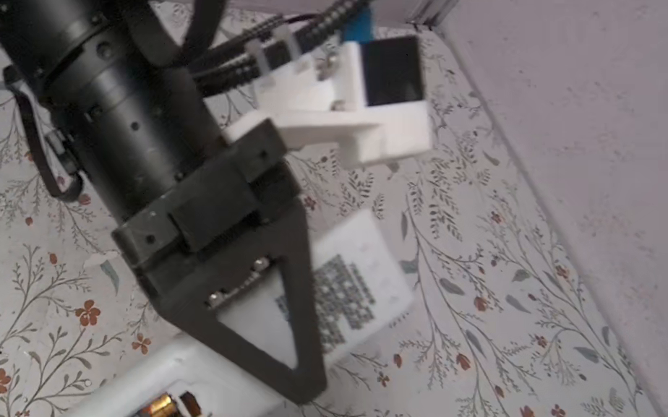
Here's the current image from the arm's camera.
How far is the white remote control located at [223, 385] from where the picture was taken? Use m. The depth is 0.193 meters.
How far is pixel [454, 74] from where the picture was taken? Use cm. Around 77.8 centimeters.
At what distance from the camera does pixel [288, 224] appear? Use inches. It's roughly 7.2 inches from the lens.
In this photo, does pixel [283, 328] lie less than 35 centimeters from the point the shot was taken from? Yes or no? yes
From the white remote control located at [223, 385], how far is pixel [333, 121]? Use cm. The distance is about 11.0 centimeters.
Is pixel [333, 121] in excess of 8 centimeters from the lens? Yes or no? yes
